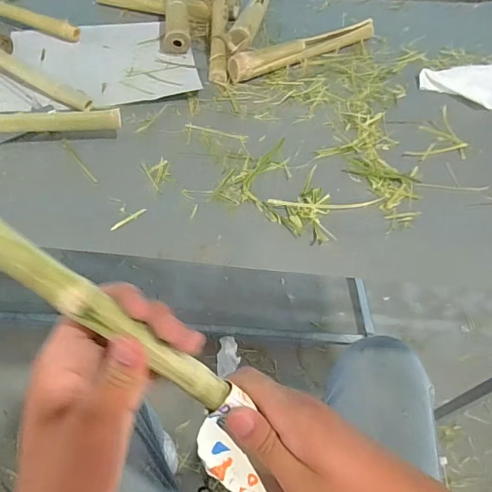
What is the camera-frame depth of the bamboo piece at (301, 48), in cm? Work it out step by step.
Edge pixels: (227, 70), (374, 32)
Real size across the view ≈ 22.0 cm
Size in the image = √((374 - 227)² + (70 - 32)²) = 152 px
Focal length ≈ 390 px
Distance from the camera = focal length × real size / size in the image = 390 × 22.0 / 152 = 56.4 cm
